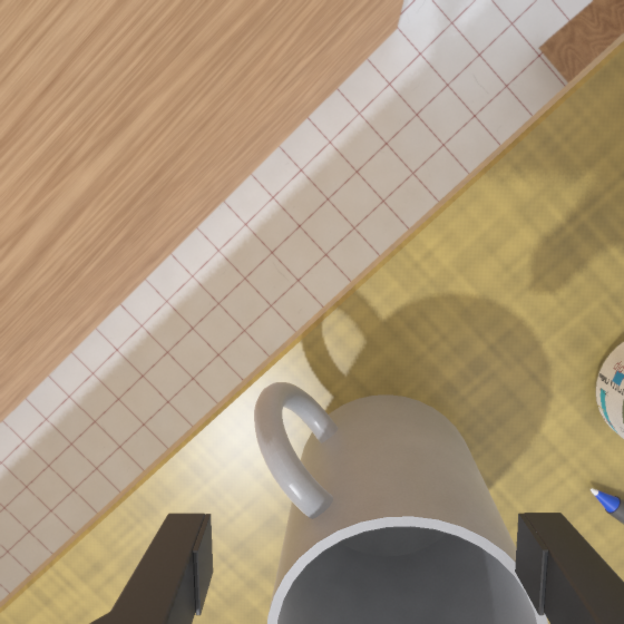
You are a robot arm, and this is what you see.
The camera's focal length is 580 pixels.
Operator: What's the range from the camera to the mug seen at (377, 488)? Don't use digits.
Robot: one hundred eighty-three millimetres
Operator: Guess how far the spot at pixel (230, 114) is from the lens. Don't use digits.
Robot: five hundred thirty-nine millimetres
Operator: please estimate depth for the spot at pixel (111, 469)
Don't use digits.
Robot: nine hundred seventy-five millimetres
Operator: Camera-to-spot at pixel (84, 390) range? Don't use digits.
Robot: nine hundred fifty-three millimetres
